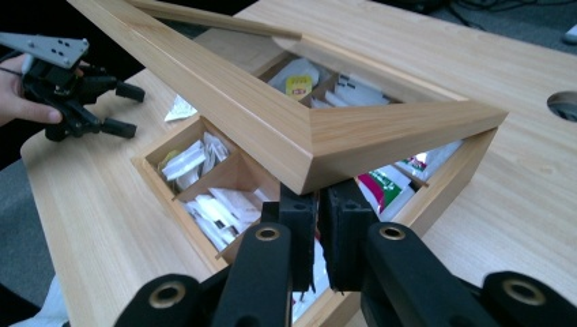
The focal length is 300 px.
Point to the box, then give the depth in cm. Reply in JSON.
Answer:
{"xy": [161, 195], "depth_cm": 25.0}

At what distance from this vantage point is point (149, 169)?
0.884ft

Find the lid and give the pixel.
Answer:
(225,96)

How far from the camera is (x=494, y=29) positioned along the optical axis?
4.852 ft

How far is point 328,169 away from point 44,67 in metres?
0.424

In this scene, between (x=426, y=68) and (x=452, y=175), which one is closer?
(x=452, y=175)

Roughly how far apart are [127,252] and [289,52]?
0.919ft

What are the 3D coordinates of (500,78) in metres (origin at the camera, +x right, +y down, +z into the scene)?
(0.258, -0.103, 0.357)

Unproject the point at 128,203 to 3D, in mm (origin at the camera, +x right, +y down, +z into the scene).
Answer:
(-190, 48, 351)

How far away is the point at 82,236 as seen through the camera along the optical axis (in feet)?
1.101

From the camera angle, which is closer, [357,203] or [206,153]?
[357,203]

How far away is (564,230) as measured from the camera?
0.243 m

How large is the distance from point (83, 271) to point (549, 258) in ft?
1.408

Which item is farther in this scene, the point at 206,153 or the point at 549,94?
the point at 549,94

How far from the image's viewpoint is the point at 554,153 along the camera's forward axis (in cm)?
28.5

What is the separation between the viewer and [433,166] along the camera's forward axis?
22.3cm

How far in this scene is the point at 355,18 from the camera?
1.634ft

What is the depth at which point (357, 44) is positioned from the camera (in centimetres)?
45.2
